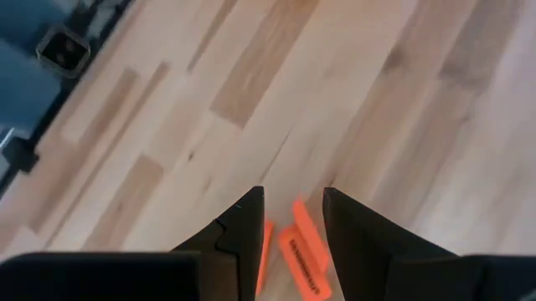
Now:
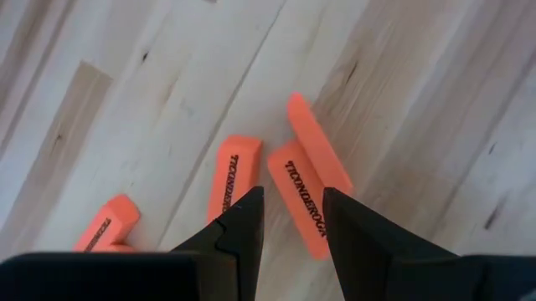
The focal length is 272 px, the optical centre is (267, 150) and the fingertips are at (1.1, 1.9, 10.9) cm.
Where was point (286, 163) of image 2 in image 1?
[289, 241]
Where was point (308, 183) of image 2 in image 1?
[303, 255]
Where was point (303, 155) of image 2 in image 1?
[300, 236]
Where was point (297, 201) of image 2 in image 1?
[296, 268]
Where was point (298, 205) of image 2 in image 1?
[297, 270]
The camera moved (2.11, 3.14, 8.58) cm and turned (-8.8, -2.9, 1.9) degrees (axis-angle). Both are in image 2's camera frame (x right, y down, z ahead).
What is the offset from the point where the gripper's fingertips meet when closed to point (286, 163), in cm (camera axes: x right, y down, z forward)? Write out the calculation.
Same point in image 1: (289, 241)
Lens distortion: small
Without the rotation = (289, 241) rotated by (8.8, 2.9, -1.9) degrees = (304, 196)
Shift in y = 196 - 163 = 33 px
Pixels from centre = 196 - 150 = 46 px
Depth = (focal length * move down - pixels from centre * move ahead) / shift = (272 * 3.14 - 46 * 8.58) / 33 = (854.08 - 394.68) / 33 = 459.4 / 33 = 13.9 cm
Right of the camera = (x - centre x) * depth / focal length = (286 - 267) * 13.9 / 272 = 1.0 cm
Down from the camera = (y - centre y) * depth / focal length = (163 - 150) * 13.9 / 272 = 0.7 cm
From the fingertips = (right, down, depth) - fingertips = (1.0, 0.7, 13.9) - (1.1, 1.9, 10.9) = (-0.1, -1.2, 3.0) cm
Between the fingers? no
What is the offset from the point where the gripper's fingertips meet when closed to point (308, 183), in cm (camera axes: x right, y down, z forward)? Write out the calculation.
Same point in image 1: (303, 255)
Lens distortion: small
Without the rotation = (303, 255) rotated by (8.8, 2.9, -1.9) degrees = (318, 209)
Shift in y = 209 - 183 = 26 px
Pixels from centre = 209 - 150 = 59 px
Depth = (focal length * move down - pixels from centre * move ahead) / shift = (272 * 3.14 - 59 * 8.58) / 26 = (854.08 - 506.22) / 26 = 347.86 / 26 = 13.4 cm
Right of the camera = (x - centre x) * depth / focal length = (308 - 267) * 13.4 / 272 = 2.0 cm
Down from the camera = (y - centre y) * depth / focal length = (183 - 150) * 13.4 / 272 = 1.6 cm
From the fingertips = (right, down, depth) - fingertips = (2.0, 1.6, 13.4) - (1.1, 1.9, 10.9) = (0.9, -0.3, 2.5) cm
Between the fingers? no
